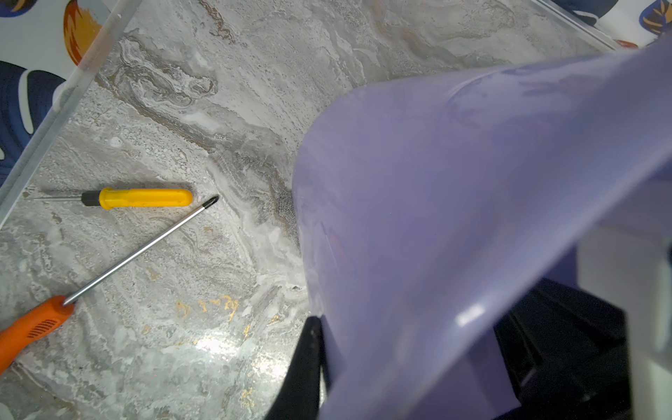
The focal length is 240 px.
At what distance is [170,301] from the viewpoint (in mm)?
213

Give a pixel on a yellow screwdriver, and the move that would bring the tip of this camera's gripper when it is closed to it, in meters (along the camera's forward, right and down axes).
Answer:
[138,198], offset (0.111, -0.169, -0.052)

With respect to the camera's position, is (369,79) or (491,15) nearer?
(369,79)

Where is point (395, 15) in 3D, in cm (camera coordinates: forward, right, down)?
(28.0, 7.5, -20.6)

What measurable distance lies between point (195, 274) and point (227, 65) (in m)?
0.197

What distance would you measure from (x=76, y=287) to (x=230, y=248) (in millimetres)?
126

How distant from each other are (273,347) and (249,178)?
15.5cm

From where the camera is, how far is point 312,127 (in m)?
0.248

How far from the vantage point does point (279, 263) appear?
23.3cm

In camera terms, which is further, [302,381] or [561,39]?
[561,39]

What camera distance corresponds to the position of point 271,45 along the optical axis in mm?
253

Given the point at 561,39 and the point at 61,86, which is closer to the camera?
the point at 61,86

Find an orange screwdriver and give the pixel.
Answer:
[33,326]

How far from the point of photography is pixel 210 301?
0.219m

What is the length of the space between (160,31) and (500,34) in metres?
0.389

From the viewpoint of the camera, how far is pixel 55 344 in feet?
0.650

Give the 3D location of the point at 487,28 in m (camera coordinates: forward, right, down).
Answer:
(0.295, 0.195, -0.203)

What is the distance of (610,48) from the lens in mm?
311

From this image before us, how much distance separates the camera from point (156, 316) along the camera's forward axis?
21.0cm
